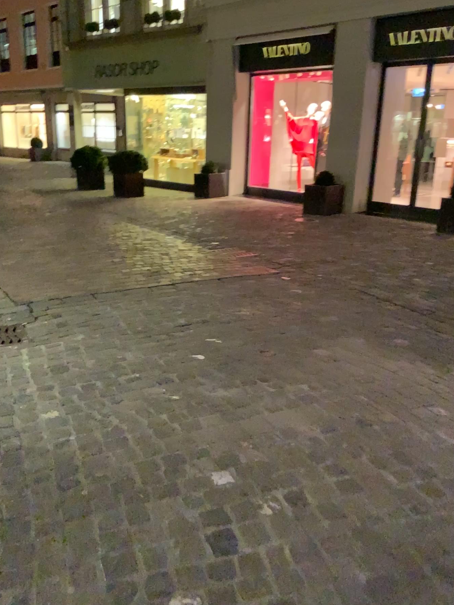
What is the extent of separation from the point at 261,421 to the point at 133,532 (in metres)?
0.86

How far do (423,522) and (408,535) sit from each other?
10 centimetres

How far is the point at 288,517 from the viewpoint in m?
1.87

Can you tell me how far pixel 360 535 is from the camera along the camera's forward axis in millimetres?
1791

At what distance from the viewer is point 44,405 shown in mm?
2614

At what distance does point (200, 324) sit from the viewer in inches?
147

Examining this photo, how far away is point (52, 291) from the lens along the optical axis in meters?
4.41

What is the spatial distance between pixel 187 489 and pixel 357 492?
0.63 m

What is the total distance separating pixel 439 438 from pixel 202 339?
5.16ft

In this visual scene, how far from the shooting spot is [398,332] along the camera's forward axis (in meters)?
3.78

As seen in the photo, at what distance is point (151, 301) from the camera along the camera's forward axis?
165 inches

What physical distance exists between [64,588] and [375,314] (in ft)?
10.2

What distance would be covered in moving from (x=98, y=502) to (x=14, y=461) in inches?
18.2

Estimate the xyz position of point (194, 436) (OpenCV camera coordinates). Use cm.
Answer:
(-14, 59, 237)

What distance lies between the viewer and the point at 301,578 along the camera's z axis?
163 centimetres

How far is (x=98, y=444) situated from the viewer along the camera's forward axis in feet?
7.57

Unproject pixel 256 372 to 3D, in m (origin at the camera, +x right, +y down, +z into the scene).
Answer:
(0.16, 0.39, 3.01)

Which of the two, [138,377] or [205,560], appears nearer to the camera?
[205,560]

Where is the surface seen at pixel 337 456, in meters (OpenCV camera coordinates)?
(0.45, 0.64, 2.23)
